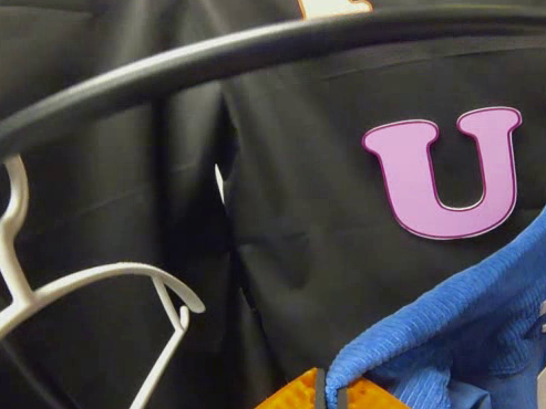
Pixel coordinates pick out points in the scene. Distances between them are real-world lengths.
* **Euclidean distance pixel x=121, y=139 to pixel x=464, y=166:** 60.7 centimeters
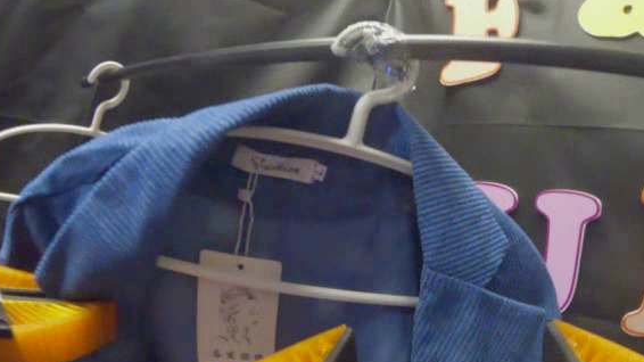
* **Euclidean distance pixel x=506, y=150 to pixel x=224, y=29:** 66.9 centimeters
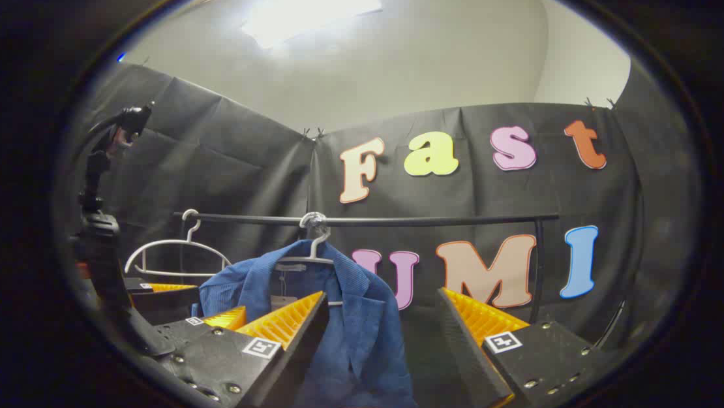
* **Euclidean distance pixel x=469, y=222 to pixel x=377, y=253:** 53.8 centimeters
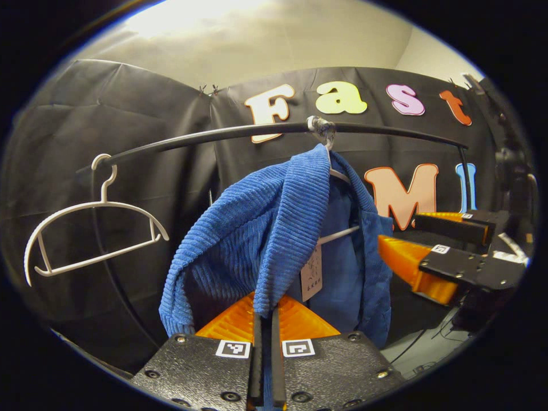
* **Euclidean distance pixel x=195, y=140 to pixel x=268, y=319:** 22.9 centimeters
